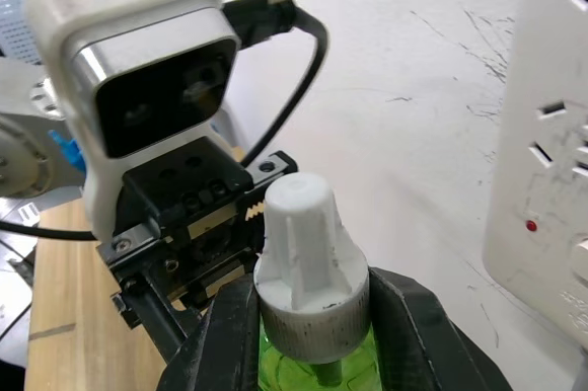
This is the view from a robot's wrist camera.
I'm about to grab the white cap. How wide is it? 25 mm.
distance from camera to the white cap? 84 mm.
Okay, and how long is the white cap? 43 mm.
